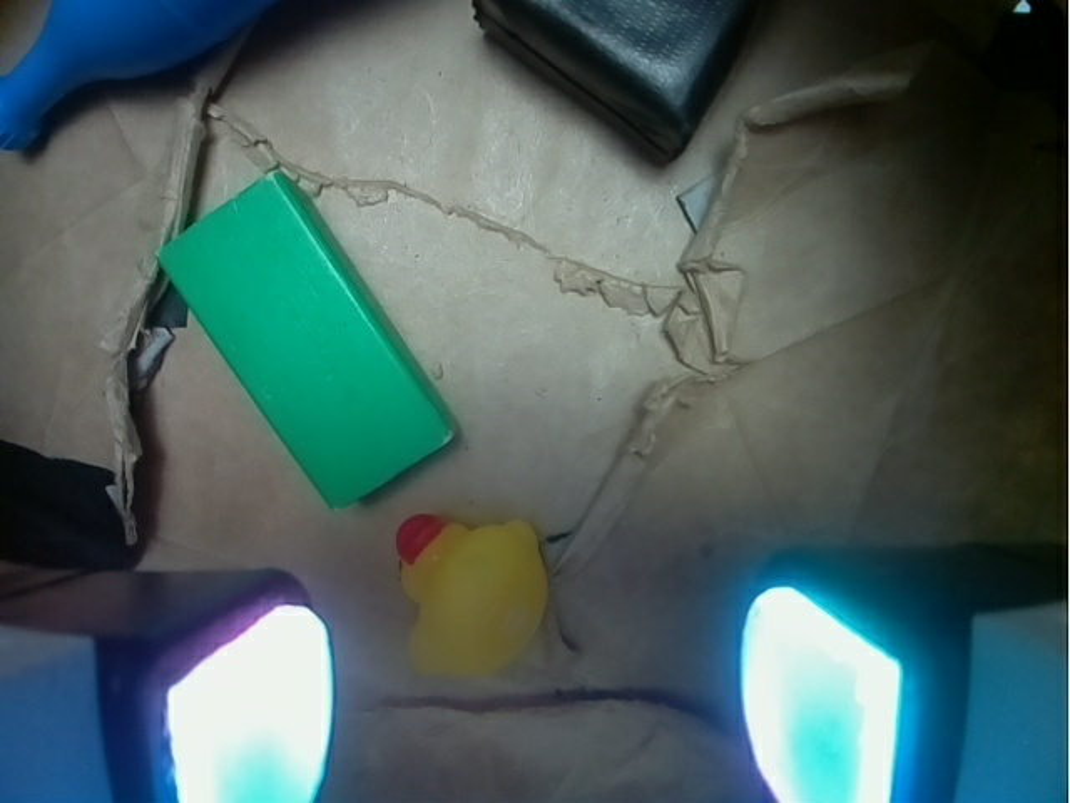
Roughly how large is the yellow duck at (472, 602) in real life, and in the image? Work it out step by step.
True size ≈ 2.8 cm
Endpoints: (472, 529), (472, 675)
Size in the image = 675 - 529 = 146 px
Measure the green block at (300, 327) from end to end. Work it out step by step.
True size ≈ 6.1 cm
Endpoints: (219, 207), (397, 472)
Size in the image = √((397 - 219)² + (472 - 207)²) = 319 px
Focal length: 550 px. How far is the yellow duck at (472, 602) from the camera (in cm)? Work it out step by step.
Distance from the camera = focal length × true size / size in the image = 550 × 2.8 / 146 = 10.5 cm
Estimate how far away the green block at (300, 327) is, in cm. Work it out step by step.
Distance from the camera = focal length × true size / size in the image = 550 × 6.1 / 319 = 10.5 cm
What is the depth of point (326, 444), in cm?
10.8
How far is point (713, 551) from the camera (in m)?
0.12
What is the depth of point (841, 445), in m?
0.11
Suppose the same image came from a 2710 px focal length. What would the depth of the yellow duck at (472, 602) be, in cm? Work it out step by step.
Distance from the camera = focal length × true size / size in the image = 2710 × 2.8 / 146 = 52.0 cm
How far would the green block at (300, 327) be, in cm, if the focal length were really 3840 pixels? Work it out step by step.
Distance from the camera = focal length × true size / size in the image = 3840 × 6.1 / 319 = 73.4 cm
